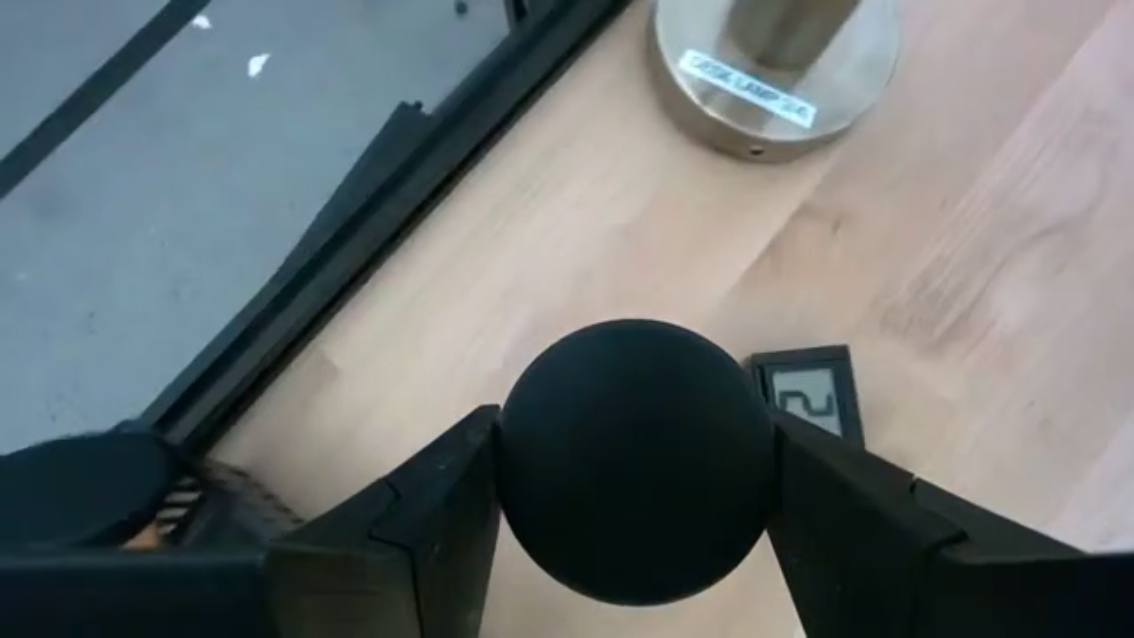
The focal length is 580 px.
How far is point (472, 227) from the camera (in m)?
0.23
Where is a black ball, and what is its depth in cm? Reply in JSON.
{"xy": [635, 472], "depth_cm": 8.4}
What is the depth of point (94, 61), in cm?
118.8
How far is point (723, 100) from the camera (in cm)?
21.8
